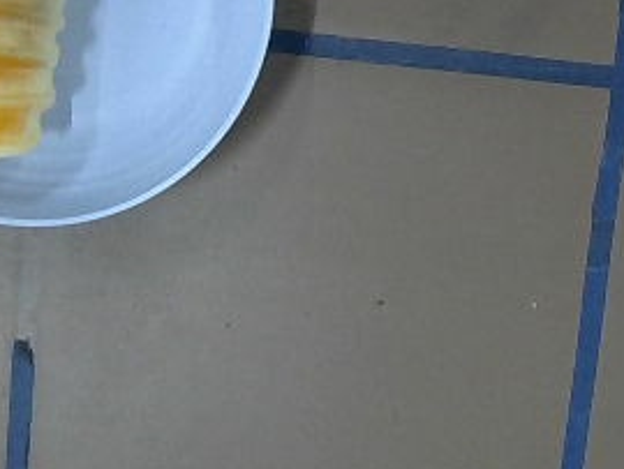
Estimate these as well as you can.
Please compute the straight-line distance between pixel (264, 343) and pixel (186, 128). (in cm)
10.0cm
From the camera, how far is pixel (507, 188), in cm?
45.6cm
Length of the straight line joining pixel (488, 149) and pixel (260, 42), in cm?
10.6cm
Along the viewing direction, how far away is pixel (264, 343), in cm?
48.1cm
What's the distance from my viewpoint to pixel (488, 149), in cm?
45.4cm
Depth of pixel (186, 128) from the viewer, in cm?
45.8cm
